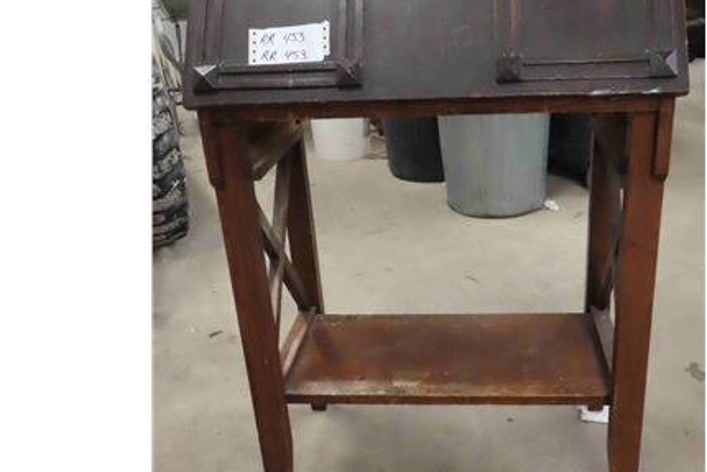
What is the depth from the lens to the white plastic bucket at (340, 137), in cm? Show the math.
Edge pixels: (311, 140), (370, 140)
Actual span across the view ≈ 30.5 cm
Span in pixels = 370 - 311 = 59 px
Focal length ≈ 700 px
Distance from the camera = focal length · actual span / span in pixels = 700 · 30.5 / 59 = 361.9 cm
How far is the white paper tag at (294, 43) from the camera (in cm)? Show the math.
Edge pixels: (247, 46), (330, 41)
Actual span across the view ≈ 13.6 cm
Span in pixels = √((330 - 247)² + (46 - 41)²) = 83 px
Distance from the camera = focal length · actual span / span in pixels = 700 · 13.6 / 83 = 114.7 cm
